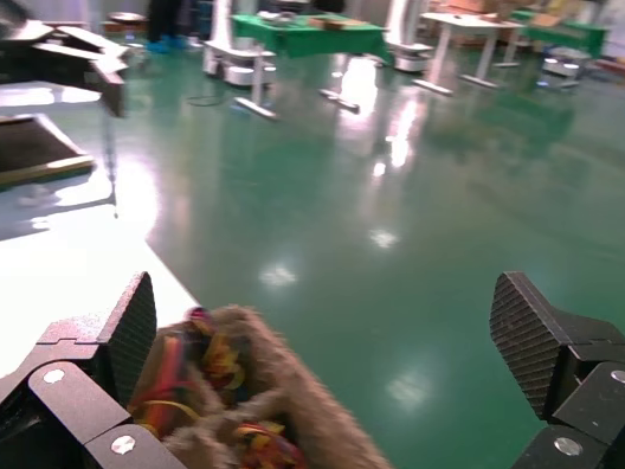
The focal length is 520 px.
Input: Give a pixel on a cardboard box, and its distance along the optical axis in m.
Output: column 288, row 410, 0.46 metres
Input: Is the gap between the camera and point column 406, row 142 smaller than 2 metres?
Output: No.
